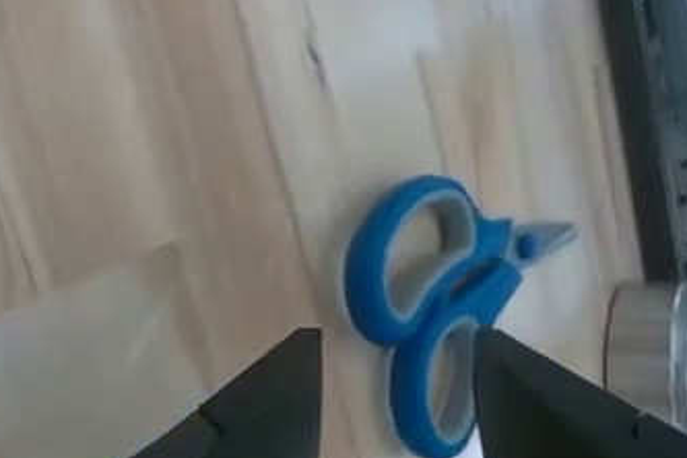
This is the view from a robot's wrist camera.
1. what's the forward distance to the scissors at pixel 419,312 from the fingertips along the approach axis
about 2.2 in
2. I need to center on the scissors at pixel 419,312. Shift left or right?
right
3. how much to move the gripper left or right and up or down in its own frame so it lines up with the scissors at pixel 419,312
right by 0.4 in; down by 0.9 in
